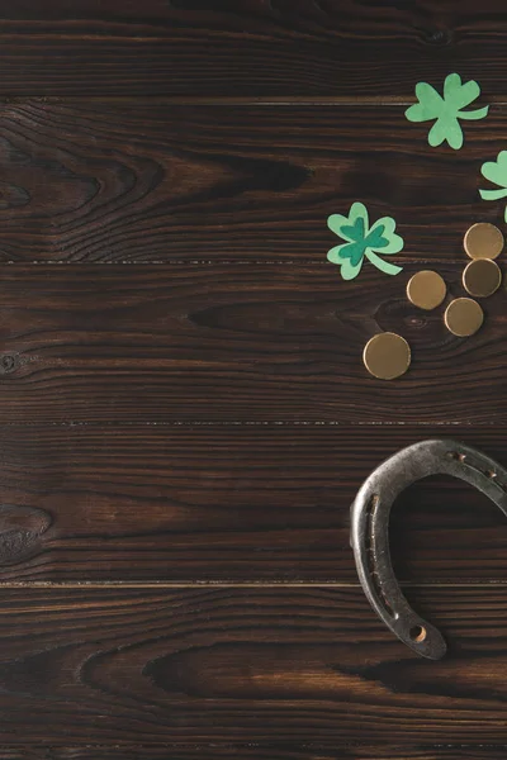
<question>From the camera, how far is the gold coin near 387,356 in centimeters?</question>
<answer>74.2 centimeters</answer>
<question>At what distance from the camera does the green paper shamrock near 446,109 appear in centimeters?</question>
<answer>74.3 centimeters</answer>
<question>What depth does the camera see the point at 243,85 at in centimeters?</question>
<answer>74.1 centimeters</answer>
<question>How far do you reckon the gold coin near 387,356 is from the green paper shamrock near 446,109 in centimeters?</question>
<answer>15.1 centimeters</answer>
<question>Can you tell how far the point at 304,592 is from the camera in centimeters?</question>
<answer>73.9 centimeters</answer>
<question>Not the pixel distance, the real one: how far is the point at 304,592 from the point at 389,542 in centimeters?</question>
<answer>5.8 centimeters</answer>
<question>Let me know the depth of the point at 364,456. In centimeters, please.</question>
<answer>74.2 centimeters</answer>
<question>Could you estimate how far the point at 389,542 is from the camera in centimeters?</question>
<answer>74.2 centimeters</answer>
